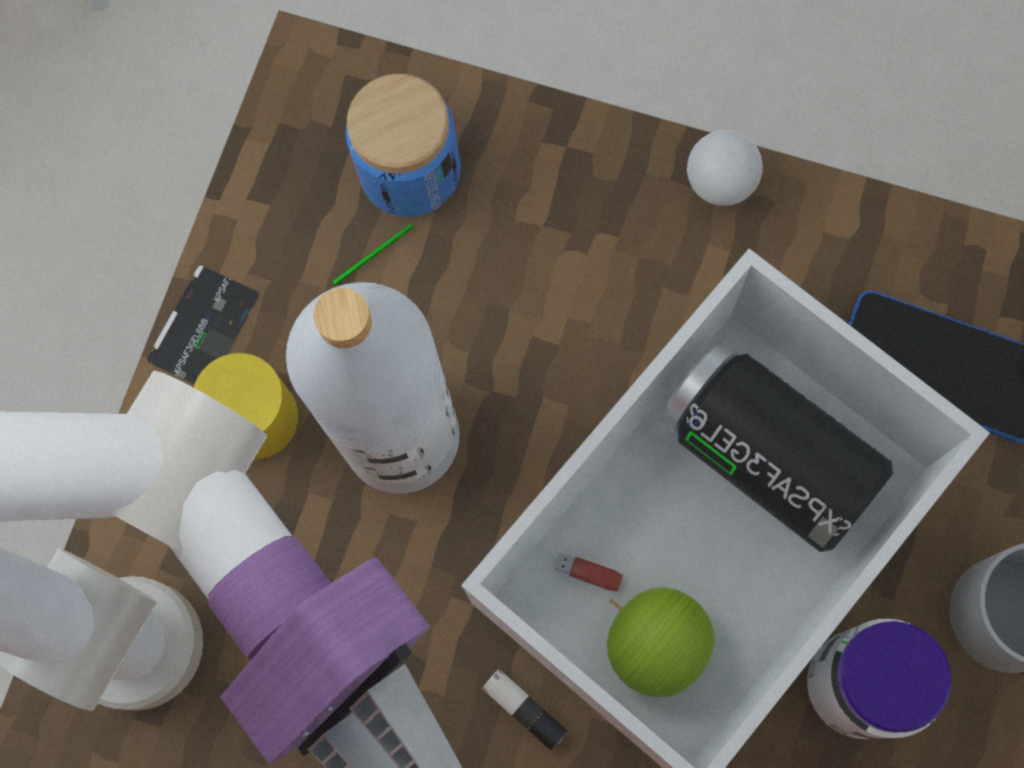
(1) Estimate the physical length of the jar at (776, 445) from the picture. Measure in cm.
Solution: 14.5 centimetres
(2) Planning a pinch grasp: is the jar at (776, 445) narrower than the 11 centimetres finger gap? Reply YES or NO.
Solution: YES
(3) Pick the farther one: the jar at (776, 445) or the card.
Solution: the card
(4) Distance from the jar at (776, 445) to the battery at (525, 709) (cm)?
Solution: 25.7 centimetres
